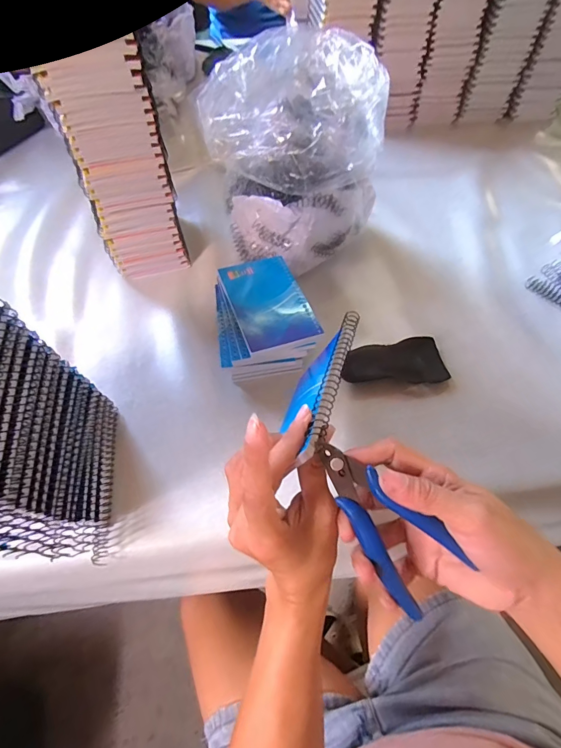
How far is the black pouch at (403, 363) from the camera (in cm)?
45.6
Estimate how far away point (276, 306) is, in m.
0.436
